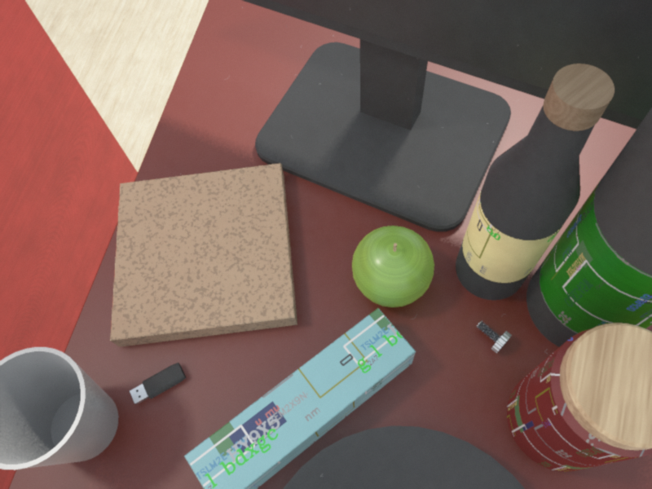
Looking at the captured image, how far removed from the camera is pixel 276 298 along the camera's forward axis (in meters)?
0.466

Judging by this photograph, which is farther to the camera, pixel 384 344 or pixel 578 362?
pixel 384 344

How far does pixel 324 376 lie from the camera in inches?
16.41

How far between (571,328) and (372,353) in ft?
0.496

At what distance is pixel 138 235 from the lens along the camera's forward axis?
0.501 meters

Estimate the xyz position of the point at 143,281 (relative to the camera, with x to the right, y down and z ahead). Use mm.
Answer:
(-158, 32, 480)

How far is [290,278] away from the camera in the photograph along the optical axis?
0.474 metres

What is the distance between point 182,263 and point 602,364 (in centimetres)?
33.4

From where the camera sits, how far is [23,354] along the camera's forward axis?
0.389 m

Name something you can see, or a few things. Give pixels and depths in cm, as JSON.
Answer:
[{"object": "monitor", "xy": [453, 117], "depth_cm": 55.1}, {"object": "USB stick", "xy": [158, 383], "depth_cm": 45.3}, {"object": "box", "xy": [202, 257], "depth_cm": 48.8}]

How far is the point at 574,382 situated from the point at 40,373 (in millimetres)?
368

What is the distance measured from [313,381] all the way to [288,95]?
30.4 cm

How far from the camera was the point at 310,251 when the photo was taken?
50.7cm

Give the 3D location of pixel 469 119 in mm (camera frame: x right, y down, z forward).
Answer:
(142, -124, 549)

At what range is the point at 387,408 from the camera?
1.450ft

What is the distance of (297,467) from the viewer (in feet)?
1.400

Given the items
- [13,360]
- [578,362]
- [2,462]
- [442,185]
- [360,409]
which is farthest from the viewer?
[442,185]

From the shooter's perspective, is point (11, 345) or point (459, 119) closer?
point (459, 119)
